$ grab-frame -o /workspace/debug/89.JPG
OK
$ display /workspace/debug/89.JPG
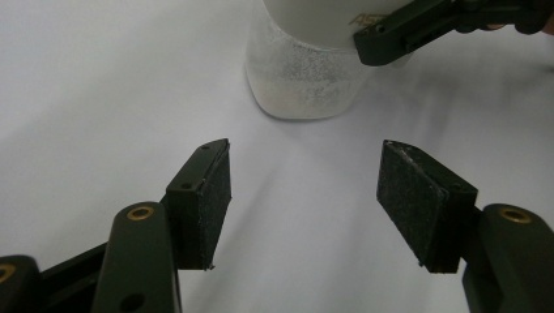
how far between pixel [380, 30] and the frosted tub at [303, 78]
5.2 cm
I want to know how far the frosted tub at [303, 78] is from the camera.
18.2 cm
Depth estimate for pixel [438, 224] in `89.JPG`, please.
7.3 cm
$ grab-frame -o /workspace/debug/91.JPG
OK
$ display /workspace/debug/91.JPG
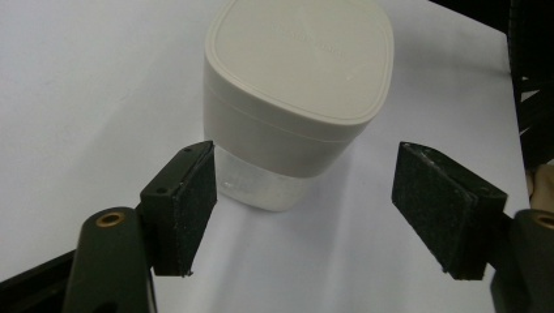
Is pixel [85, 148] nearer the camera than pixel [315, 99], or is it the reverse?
Pixel [315, 99]
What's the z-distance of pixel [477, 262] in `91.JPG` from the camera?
7.1 cm
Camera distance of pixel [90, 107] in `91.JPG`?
20.5 cm
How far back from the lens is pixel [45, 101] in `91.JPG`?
20.0 cm
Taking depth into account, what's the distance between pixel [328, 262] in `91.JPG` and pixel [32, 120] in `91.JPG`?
22.4 cm
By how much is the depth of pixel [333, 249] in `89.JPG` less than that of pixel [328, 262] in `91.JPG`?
2.9 cm
